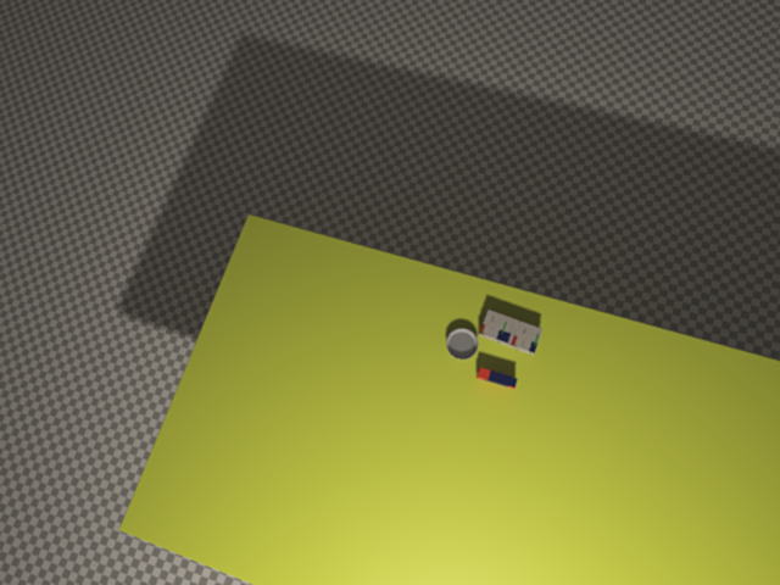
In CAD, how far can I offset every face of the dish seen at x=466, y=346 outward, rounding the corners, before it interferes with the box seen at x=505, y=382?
2.9 centimeters

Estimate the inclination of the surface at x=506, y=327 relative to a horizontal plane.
0°

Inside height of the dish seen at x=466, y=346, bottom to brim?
1.4 centimeters

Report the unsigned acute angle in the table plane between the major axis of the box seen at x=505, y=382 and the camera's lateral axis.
17°

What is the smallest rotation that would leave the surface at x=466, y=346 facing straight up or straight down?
1°

